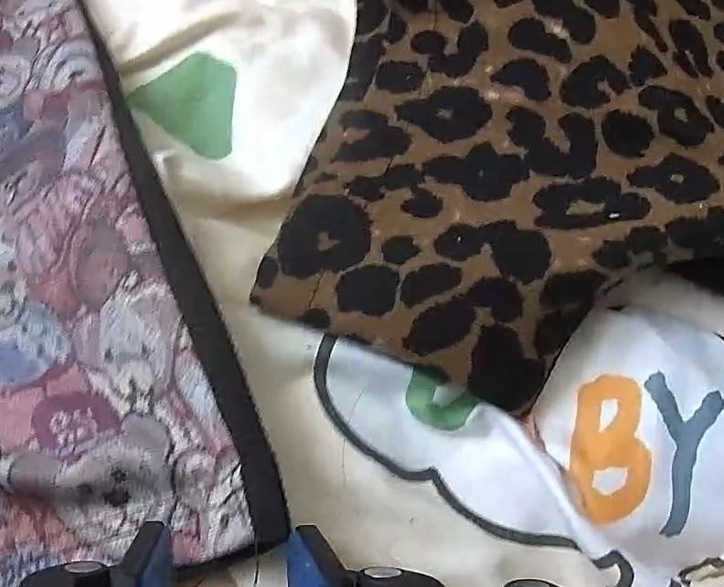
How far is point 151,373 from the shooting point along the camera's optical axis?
0.625ft

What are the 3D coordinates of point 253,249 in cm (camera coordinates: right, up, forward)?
(-3.5, 1.5, 22.1)

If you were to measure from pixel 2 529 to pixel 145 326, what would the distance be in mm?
78

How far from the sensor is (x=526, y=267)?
0.622 feet

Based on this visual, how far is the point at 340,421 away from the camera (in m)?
0.200

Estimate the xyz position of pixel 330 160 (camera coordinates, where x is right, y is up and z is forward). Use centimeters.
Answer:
(-1.0, 4.4, 22.2)

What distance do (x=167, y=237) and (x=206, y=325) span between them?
0.033 m

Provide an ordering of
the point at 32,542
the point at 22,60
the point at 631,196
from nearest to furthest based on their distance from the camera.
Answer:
1. the point at 32,542
2. the point at 631,196
3. the point at 22,60

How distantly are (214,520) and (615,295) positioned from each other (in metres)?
0.151

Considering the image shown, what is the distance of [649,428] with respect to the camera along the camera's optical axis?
0.656 ft

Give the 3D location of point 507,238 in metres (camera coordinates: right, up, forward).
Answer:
(0.043, 0.016, 0.195)

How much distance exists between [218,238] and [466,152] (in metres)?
0.087

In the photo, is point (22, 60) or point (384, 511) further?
point (22, 60)

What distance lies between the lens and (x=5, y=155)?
22.9 cm

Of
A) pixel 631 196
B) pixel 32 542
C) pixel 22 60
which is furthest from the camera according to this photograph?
pixel 22 60

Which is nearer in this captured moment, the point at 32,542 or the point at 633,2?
the point at 32,542

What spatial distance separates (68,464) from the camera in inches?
7.14

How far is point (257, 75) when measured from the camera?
25.8 cm

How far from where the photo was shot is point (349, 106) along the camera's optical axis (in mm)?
232

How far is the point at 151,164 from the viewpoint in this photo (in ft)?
0.722

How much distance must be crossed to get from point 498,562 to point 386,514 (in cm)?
3.8

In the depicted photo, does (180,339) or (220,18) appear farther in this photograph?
(220,18)
